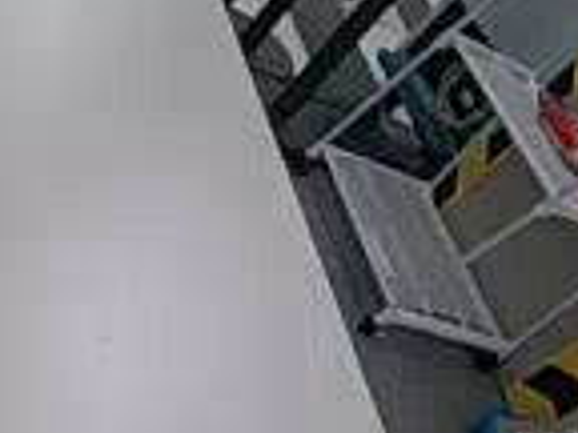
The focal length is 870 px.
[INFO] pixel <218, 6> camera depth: 0.56 m
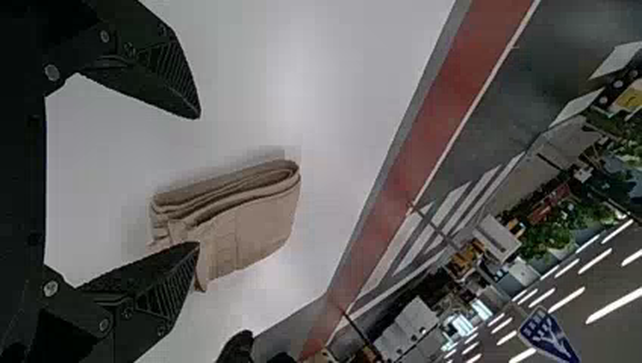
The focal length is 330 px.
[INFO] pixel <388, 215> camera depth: 3.55 m
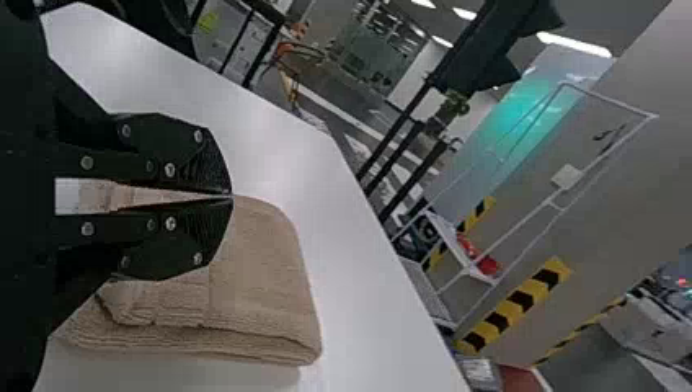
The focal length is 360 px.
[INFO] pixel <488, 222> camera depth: 2.37 m
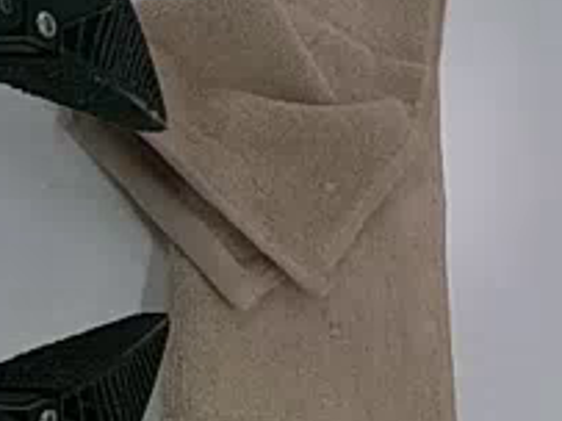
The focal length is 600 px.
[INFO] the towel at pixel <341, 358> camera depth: 0.32 m
